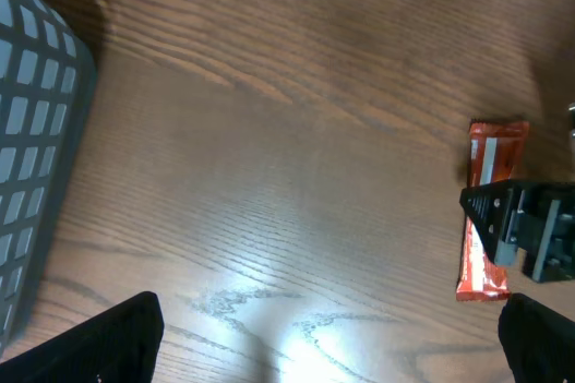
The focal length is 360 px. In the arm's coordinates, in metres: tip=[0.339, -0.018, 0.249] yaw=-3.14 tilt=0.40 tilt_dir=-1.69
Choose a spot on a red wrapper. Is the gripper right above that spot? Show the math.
Red wrapper: pixel (498, 138)
Where the gripper would land: (315, 204)
Error right in the picture: about 0.181 m
Error up in the picture: about 0.070 m
Picture right, in the arm's axes = (cos(yaw), sin(yaw)) = (cos(-3.14), sin(-3.14)) = (-1.000, -0.002)
Picture up, in the arm's axes = (-sin(yaw), cos(yaw)) = (0.002, -1.000)
Move = error right * picture right + error up * picture up = 0.181 * (-1.000, -0.002) + 0.070 * (0.002, -1.000) = (-0.181, -0.070) m
Goal = tip + move = (0.339, -0.018) + (-0.181, -0.070) = (0.158, -0.088) m
Length of the move = sqrt((-0.181)^2 + (-0.070)^2) = 0.194 m
Lined up (within 0.02 m)? 0.194 >= 0.02, so no
